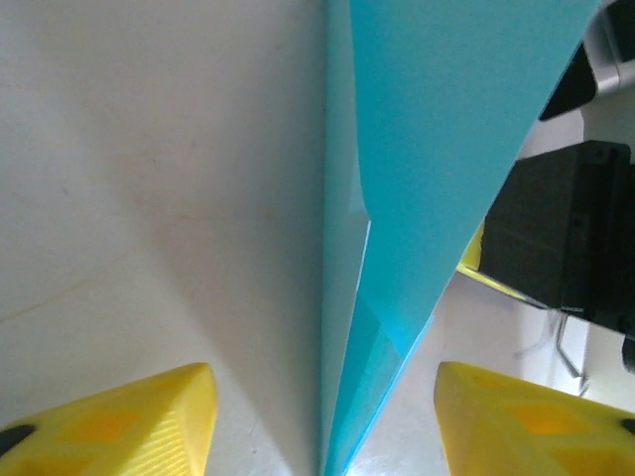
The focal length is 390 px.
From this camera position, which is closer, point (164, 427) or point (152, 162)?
point (164, 427)

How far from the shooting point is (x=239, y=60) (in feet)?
0.36

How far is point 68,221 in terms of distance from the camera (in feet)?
0.28

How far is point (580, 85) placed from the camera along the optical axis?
159 millimetres

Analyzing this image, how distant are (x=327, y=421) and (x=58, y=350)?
3.90 inches

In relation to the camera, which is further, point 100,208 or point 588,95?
point 588,95

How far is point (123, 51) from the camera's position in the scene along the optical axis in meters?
0.09

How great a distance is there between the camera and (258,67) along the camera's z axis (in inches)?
4.46

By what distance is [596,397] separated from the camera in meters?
0.60

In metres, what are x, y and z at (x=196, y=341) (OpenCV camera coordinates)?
(-0.034, 0.030, 0.111)

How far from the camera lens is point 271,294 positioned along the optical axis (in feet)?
0.42

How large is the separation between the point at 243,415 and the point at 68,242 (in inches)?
3.00

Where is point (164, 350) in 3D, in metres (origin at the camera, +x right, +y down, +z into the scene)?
(-0.041, 0.030, 0.104)

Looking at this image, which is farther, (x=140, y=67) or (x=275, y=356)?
(x=275, y=356)

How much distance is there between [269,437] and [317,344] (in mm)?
36

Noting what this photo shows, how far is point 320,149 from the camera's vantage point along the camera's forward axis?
13.5 centimetres

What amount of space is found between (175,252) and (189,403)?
0.132ft
